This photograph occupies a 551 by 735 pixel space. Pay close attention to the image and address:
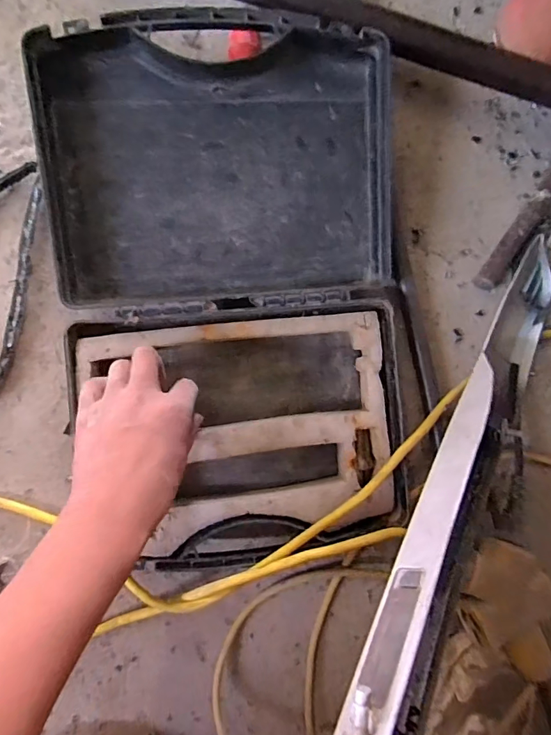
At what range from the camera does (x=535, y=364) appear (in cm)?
46.7

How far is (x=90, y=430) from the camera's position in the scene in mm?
300

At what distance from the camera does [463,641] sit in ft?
1.47

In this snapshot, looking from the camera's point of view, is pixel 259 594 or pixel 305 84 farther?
pixel 259 594

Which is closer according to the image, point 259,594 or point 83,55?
point 83,55

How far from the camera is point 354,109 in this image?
393mm

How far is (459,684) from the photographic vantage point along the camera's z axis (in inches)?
16.49

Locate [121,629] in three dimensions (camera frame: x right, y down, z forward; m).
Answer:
(-0.148, 0.248, 0.419)

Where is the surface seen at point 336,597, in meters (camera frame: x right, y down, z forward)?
(0.060, 0.228, 0.445)

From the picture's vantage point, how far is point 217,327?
1.273ft

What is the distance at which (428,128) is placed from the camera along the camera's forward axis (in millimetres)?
461

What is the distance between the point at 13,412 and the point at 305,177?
348 mm

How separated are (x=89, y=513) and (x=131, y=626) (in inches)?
8.48

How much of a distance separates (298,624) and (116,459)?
0.28m

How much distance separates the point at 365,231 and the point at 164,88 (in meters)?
0.22

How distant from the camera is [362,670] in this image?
26.5 cm

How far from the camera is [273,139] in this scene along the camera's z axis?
15.24 inches

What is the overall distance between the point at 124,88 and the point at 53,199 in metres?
0.12

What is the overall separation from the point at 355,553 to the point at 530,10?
1.792 ft

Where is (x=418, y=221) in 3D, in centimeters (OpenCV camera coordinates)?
(14.9, -15.5, 45.5)

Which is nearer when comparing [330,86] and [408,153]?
[330,86]
